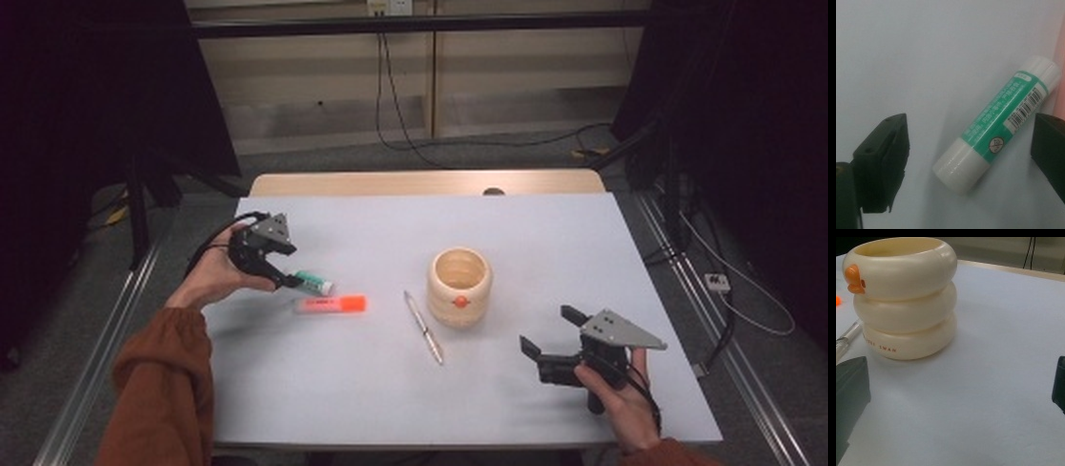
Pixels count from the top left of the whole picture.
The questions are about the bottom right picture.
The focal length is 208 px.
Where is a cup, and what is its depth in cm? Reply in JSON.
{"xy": [903, 294], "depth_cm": 16.3}
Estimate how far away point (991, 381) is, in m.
0.185
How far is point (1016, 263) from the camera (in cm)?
133.0
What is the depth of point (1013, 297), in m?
0.311
